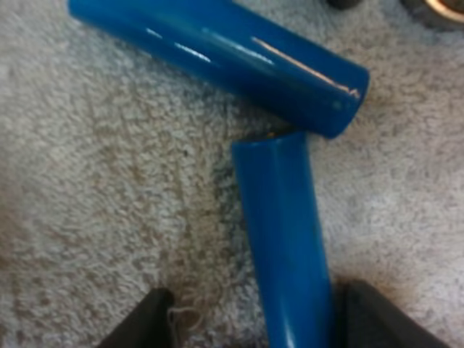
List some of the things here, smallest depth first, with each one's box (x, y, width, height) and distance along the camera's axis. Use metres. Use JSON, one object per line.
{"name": "small black object", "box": [97, 289, 77, 59], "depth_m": 0.083}
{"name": "small black object", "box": [343, 281, 106, 67], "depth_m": 0.089}

